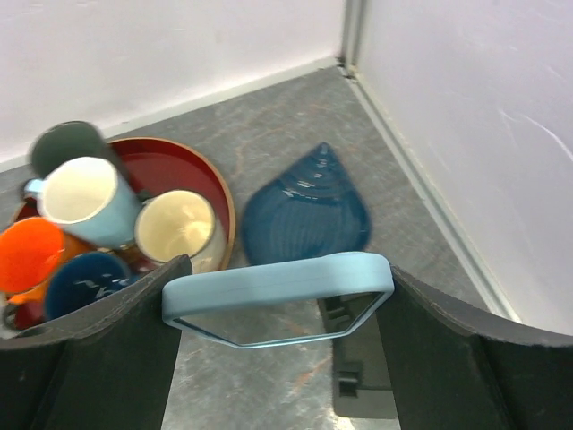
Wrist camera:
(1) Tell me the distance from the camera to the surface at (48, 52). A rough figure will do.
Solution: 18 inches.
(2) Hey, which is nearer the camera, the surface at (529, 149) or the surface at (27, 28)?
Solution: The surface at (529, 149).
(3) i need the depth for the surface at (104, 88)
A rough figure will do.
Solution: 20 inches.
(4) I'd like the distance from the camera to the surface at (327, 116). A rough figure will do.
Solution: 22 inches.
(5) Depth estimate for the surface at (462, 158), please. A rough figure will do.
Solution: 17 inches.
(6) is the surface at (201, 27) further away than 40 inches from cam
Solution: No.
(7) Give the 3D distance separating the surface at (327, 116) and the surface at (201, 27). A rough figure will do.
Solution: 9 inches.
